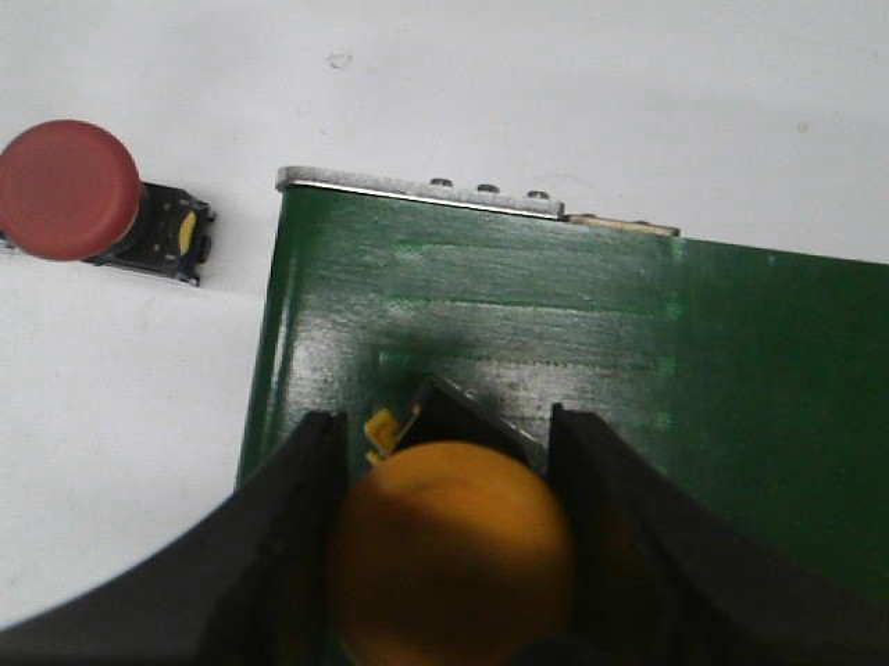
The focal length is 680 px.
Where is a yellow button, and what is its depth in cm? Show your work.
Pixel: (453, 554)
Edges: (331, 553), (572, 553)
Apparent span = 572 - 331 = 241 px
Actual span ≈ 3.8 cm
Depth = focal length · actual span / apparent span = 680 · 3.8 / 241 = 10.7 cm
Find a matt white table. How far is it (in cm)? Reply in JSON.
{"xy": [557, 85], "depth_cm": 26.7}
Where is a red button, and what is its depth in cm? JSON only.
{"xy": [67, 192], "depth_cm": 18.0}
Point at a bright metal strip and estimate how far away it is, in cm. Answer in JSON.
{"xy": [417, 192], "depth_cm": 18.8}
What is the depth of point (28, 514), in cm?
24.2
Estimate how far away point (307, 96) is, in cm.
26.4
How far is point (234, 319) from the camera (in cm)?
25.2
